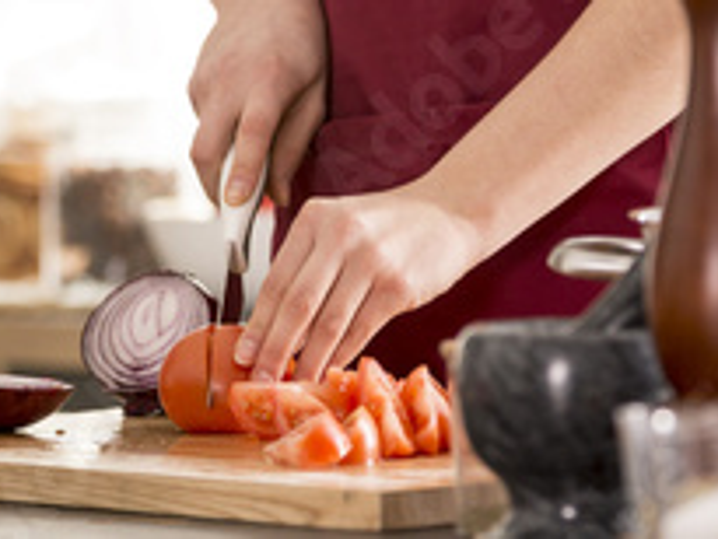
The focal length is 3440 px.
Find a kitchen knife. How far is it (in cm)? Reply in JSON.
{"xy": [236, 257], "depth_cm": 222.5}
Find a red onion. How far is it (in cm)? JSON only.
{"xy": [141, 334], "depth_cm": 236.2}
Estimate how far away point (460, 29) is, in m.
2.426
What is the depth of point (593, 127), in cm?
215.3
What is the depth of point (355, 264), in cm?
218.0
